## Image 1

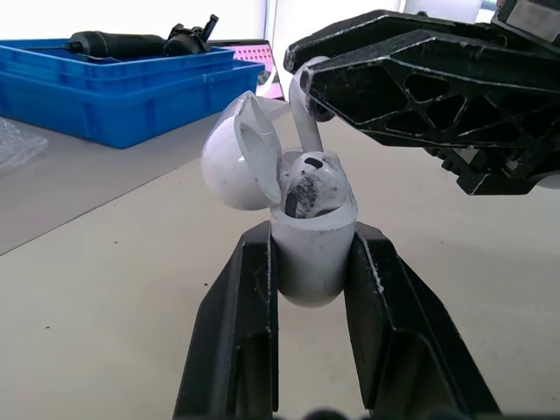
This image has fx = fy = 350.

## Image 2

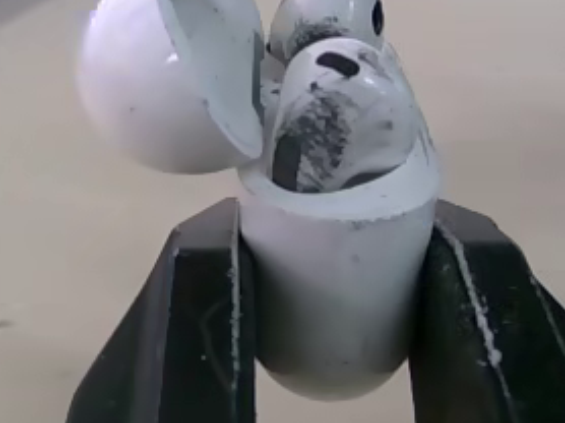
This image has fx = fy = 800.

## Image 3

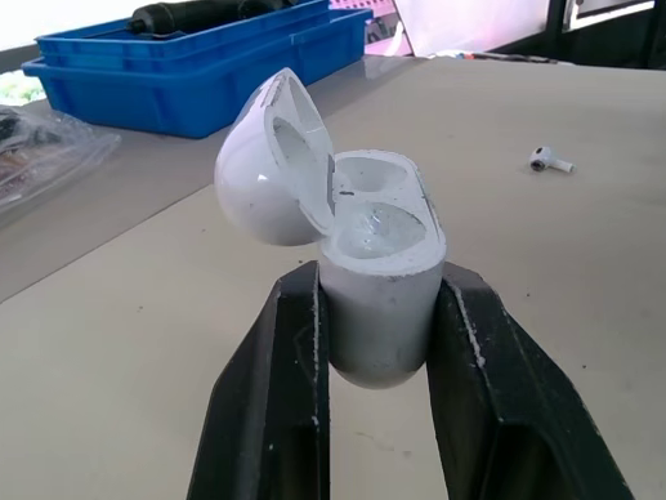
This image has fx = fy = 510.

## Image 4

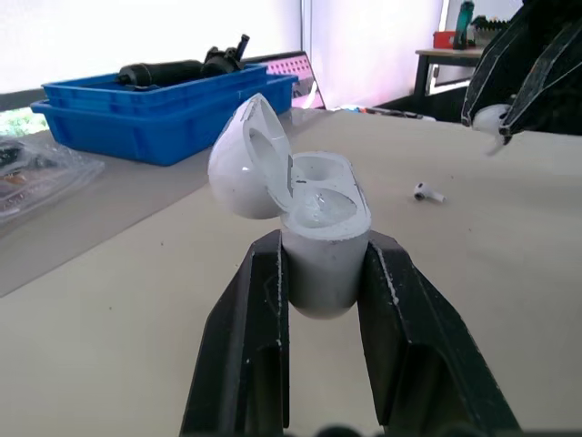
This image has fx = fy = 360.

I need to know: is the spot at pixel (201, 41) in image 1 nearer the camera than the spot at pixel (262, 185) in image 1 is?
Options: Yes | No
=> No
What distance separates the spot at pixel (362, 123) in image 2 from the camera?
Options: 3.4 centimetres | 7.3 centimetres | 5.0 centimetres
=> 7.3 centimetres
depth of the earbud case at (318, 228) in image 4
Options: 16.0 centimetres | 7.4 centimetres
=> 7.4 centimetres
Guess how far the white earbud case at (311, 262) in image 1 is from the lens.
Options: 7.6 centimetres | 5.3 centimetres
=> 7.6 centimetres
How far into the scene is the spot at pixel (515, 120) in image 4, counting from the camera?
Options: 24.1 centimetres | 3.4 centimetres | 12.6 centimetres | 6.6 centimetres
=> 12.6 centimetres
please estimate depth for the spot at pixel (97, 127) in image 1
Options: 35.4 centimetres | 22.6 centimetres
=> 35.4 centimetres
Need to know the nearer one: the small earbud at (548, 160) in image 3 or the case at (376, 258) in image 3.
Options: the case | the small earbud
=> the case
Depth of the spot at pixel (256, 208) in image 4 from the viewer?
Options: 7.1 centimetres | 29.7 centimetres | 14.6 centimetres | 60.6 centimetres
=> 7.1 centimetres
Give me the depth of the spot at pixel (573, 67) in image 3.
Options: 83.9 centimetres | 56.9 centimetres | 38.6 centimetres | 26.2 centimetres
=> 56.9 centimetres
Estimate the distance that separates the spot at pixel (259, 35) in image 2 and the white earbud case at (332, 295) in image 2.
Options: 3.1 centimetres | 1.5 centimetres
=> 3.1 centimetres
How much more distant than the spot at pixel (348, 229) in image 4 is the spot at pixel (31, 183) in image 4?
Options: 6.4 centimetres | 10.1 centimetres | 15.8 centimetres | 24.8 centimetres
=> 24.8 centimetres
